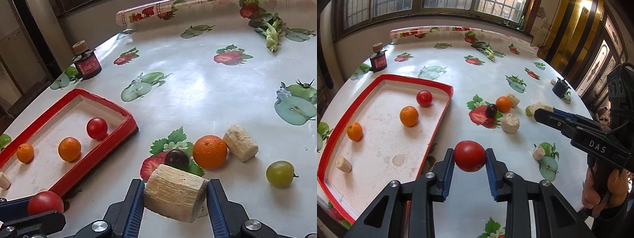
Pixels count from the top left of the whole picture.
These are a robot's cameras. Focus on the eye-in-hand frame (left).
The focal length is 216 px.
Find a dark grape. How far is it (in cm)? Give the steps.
Position in the image: (177, 158)
Edges: (165, 155), (189, 162)
Size in the image = sqrt((189 - 165)^2 + (162 - 155)^2) = 25 px
Real size: about 2.6 cm
Distance = focal length * real size / size in the image = 216 * 2.6 / 25 = 22.5 cm
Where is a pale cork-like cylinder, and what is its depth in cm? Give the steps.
Position in the image: (174, 196)
Edges: (146, 183), (202, 203)
Size in the image = sqrt((202 - 146)^2 + (203 - 183)^2) = 59 px
Real size: about 3.2 cm
Distance = focal length * real size / size in the image = 216 * 3.2 / 59 = 11.7 cm
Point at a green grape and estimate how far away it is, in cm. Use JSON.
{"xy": [280, 174], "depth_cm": 17.9}
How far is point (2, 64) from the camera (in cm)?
148.5
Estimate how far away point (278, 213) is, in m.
0.171
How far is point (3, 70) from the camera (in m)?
1.530
